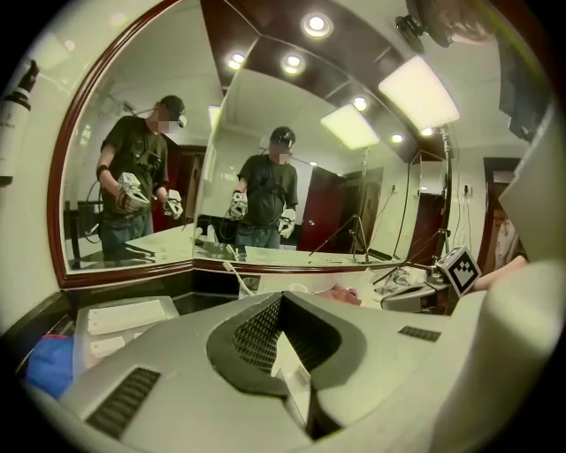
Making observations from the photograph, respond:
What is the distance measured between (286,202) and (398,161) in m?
1.53

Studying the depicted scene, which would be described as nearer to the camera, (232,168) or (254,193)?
(254,193)

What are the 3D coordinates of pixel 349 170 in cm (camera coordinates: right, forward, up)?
(121.6, 209.1, 93.7)

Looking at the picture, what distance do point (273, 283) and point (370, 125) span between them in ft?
3.75

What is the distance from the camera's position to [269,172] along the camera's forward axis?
973mm

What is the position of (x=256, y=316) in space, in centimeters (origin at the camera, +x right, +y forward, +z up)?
(-1.4, 6.8, -5.4)

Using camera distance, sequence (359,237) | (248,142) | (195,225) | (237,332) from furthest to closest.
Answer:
(248,142) > (359,237) > (195,225) > (237,332)

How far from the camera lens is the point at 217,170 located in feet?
5.29

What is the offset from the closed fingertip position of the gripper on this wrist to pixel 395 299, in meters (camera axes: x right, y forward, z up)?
(0.199, 0.065, -0.083)

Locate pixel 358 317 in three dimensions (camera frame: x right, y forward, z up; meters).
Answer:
(0.040, 0.054, -0.048)

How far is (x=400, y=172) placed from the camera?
1.22m

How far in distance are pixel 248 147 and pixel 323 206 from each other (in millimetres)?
1452

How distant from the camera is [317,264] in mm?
555

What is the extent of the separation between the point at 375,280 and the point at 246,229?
39.88 inches

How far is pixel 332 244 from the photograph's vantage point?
7.351ft

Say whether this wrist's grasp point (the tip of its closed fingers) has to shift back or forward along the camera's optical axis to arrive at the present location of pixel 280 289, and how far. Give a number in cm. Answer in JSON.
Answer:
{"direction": "forward", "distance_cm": 38.3}

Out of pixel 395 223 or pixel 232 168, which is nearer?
pixel 395 223

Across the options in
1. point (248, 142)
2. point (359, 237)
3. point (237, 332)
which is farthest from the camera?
point (248, 142)

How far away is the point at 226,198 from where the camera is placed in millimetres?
1722

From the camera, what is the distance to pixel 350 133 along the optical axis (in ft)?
2.80

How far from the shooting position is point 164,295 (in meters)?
0.30

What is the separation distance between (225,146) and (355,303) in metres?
2.06

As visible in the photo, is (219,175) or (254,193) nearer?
(254,193)

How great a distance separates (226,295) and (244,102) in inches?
67.31

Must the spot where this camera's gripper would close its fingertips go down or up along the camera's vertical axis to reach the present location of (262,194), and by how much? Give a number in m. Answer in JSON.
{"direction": "up", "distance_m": 0.278}

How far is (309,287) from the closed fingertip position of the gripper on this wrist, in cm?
49.6

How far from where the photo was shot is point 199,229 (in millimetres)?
1444
